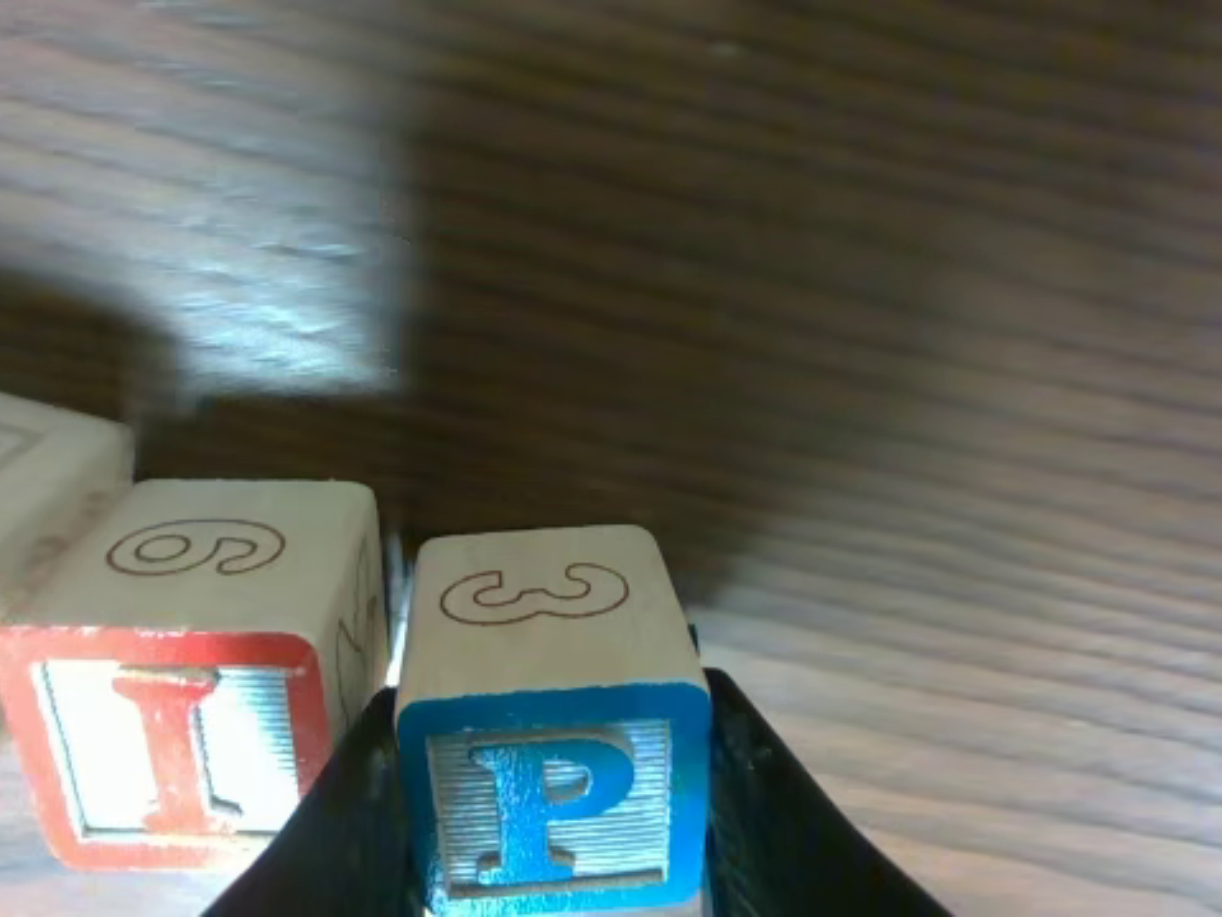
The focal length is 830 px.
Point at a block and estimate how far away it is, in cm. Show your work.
Position in the image: (551, 701)
Opposite edges: (398, 728), (708, 713)
Size in pixels = sqrt((708 - 398)^2 + (728 - 713)^2) = 310 px
Physical size: about 2.8 cm
Depth = focal length * physical size / size in pixels = 830 * 2.8 / 310 = 7.5 cm
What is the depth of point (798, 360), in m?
0.094
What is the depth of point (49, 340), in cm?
9.3
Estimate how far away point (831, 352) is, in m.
0.093
